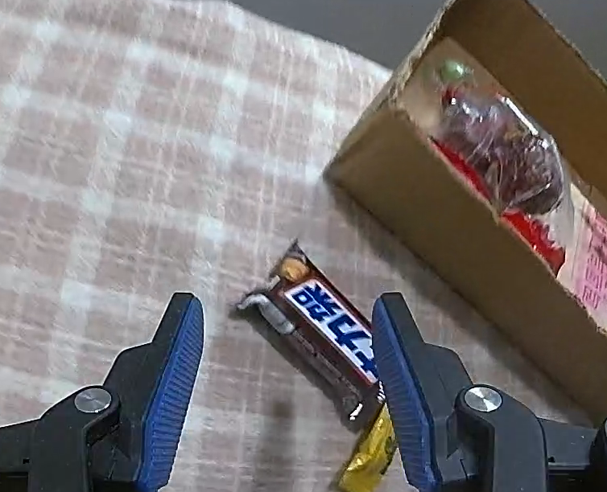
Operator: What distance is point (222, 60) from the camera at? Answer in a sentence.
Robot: I'd estimate 22.7 cm.
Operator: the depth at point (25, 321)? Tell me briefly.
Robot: Approximately 16.0 cm.
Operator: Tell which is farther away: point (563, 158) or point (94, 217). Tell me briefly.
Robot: Probably point (563, 158).
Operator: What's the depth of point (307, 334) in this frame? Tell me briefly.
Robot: Approximately 18.8 cm.
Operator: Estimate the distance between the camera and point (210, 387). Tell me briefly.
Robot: Depth: 18.4 cm.
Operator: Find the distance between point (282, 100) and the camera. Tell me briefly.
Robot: 23.6 cm, roughly.
